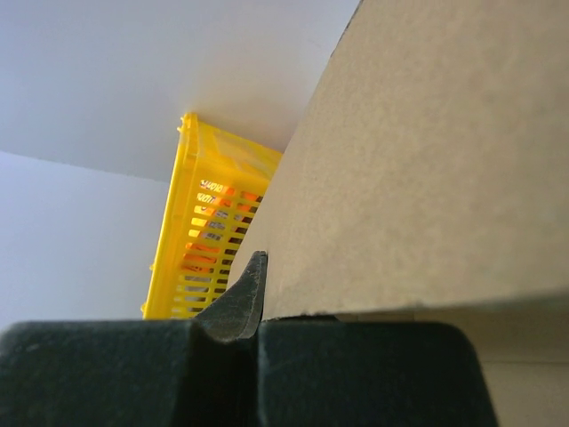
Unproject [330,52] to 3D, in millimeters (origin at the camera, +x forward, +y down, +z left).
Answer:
(617, -290, -77)

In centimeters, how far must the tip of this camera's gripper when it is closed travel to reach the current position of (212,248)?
30.7

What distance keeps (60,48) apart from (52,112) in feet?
0.56

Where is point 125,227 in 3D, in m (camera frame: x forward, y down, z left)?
(0.844, 0.029, 0.391)

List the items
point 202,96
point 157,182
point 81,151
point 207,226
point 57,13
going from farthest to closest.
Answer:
point 157,182, point 81,151, point 202,96, point 57,13, point 207,226

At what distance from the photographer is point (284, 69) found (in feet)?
2.12

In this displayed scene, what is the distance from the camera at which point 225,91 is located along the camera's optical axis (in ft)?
2.23

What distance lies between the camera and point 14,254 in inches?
28.47

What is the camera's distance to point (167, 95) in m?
0.68

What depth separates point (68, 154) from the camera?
2.682 feet

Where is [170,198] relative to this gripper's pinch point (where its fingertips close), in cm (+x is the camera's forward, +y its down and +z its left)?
(24.2, -3.8, 12.5)

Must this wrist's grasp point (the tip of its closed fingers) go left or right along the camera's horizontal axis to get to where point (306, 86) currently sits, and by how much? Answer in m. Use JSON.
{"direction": "right", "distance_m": 0.044}

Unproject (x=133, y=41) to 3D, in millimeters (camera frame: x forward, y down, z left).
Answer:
(579, -292, 257)

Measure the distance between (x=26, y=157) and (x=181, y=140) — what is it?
0.63 meters

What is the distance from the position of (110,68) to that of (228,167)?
15.12 inches

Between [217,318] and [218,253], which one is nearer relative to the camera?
[217,318]

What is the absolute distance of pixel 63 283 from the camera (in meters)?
0.74

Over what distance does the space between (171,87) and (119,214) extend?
359 millimetres

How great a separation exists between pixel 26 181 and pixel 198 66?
51.2cm

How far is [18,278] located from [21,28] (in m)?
0.47

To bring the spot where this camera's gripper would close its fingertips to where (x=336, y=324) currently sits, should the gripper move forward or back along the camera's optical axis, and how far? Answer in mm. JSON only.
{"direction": "back", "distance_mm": 115}

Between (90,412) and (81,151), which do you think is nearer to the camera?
(90,412)

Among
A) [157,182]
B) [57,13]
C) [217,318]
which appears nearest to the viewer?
[217,318]

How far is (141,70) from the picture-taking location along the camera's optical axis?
24.83 inches

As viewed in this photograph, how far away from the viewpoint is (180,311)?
457mm

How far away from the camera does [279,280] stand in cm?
10.6

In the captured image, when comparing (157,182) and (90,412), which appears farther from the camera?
(157,182)
